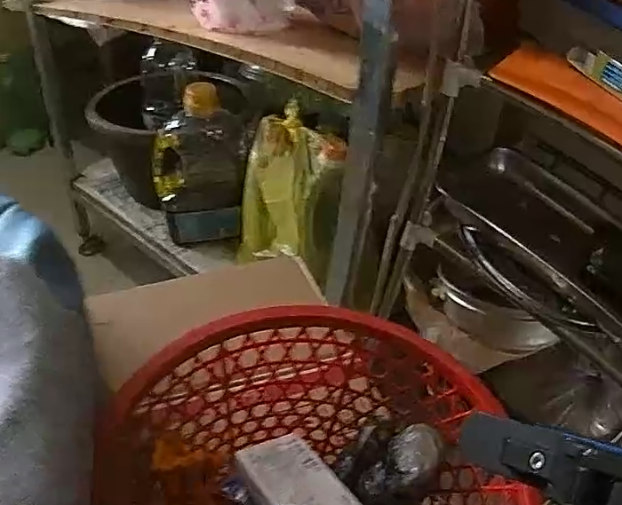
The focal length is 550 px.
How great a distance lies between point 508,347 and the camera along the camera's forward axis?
24.16 inches

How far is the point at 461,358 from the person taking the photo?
62.2 centimetres

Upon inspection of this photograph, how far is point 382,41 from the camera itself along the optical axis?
1.479ft

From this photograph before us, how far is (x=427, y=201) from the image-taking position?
57.1 cm

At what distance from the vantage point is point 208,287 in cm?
49.8

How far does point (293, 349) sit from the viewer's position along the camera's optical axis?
0.333m

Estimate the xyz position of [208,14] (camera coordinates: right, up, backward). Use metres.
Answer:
(-0.098, 0.279, -0.586)

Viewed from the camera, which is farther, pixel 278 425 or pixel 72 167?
pixel 72 167

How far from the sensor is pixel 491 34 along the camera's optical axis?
1.975ft

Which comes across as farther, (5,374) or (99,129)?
(99,129)

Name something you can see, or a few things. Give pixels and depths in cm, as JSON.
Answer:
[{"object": "metal rack", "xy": [374, 38], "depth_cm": 45.4}, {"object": "white carton", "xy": [316, 495], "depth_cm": 30.1}, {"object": "oil bottle", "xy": [201, 145], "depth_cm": 77.0}]

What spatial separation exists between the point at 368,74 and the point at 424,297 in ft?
0.965

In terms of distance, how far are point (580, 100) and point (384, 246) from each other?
11.11 inches

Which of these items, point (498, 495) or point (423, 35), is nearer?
point (498, 495)

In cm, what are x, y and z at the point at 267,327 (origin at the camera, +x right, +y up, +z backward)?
(-2.6, -4.4, -32.1)

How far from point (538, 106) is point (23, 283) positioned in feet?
1.358

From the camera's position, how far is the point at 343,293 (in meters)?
0.637

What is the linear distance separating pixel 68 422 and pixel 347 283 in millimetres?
456
